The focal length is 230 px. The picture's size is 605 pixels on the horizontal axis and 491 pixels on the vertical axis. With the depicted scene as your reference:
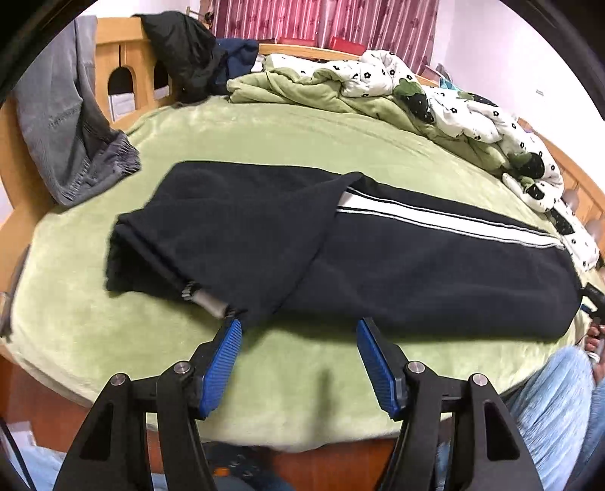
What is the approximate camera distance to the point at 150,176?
31.2cm

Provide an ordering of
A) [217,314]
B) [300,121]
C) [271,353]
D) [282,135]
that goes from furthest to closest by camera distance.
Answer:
[300,121]
[282,135]
[271,353]
[217,314]

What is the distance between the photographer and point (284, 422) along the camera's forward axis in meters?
0.14

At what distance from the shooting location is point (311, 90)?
0.65 meters

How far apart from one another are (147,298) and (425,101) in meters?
0.99

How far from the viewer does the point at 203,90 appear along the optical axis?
0.65m

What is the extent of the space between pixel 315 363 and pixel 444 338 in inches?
5.22

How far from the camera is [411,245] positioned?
0.722 feet

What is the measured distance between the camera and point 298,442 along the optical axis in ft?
0.44

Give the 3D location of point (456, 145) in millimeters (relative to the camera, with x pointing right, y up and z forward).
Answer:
(610, 453, 667)

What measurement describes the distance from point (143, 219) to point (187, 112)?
0.65 metres

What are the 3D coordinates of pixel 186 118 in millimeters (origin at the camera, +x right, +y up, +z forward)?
(-329, 419, 526)

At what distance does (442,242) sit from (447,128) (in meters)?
0.71

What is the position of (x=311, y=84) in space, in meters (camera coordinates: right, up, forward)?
(0.045, 0.628, 0.647)

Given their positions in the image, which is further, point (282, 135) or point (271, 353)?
point (282, 135)

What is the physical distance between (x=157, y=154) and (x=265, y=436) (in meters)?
0.49

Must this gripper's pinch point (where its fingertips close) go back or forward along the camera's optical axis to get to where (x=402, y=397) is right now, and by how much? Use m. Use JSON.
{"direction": "back", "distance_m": 0.068}

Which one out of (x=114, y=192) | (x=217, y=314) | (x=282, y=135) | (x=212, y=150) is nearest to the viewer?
(x=217, y=314)

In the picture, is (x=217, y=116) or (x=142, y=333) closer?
(x=142, y=333)

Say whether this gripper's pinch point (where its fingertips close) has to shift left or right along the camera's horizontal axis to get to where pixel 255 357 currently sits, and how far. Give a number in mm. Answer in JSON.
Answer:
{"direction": "left", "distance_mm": 33}

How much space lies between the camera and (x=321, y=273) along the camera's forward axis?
18.3 cm

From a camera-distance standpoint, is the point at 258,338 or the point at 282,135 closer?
the point at 258,338

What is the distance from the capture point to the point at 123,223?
0.472 feet

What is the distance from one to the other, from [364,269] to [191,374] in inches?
6.24

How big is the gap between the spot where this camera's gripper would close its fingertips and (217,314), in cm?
5.3

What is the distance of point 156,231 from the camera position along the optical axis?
0.15m

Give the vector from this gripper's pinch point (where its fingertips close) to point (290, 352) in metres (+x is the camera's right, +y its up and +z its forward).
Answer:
(-0.006, -0.034, 0.037)
